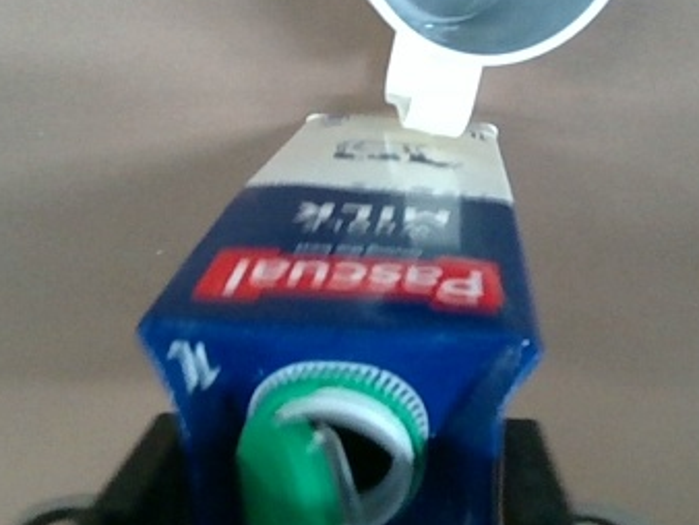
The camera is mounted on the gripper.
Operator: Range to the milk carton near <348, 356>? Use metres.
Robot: 0.125 metres
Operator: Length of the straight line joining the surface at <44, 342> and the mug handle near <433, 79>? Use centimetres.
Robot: 20.7 centimetres
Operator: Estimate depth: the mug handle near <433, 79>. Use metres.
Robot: 0.227 metres
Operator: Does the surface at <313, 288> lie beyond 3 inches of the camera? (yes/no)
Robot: yes
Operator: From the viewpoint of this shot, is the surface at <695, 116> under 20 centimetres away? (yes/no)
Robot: no
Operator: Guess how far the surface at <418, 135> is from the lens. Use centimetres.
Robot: 23.9 centimetres
